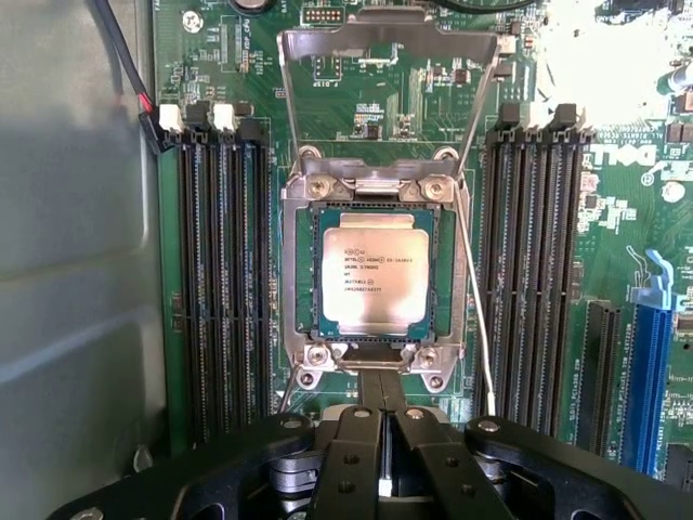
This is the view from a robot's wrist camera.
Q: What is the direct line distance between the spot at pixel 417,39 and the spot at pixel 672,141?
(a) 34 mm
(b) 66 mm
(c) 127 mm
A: c
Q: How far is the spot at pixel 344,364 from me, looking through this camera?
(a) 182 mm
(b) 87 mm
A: a
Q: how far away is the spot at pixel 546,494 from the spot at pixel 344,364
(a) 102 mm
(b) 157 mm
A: a
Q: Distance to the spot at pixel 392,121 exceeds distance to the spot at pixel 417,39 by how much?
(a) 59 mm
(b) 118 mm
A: a
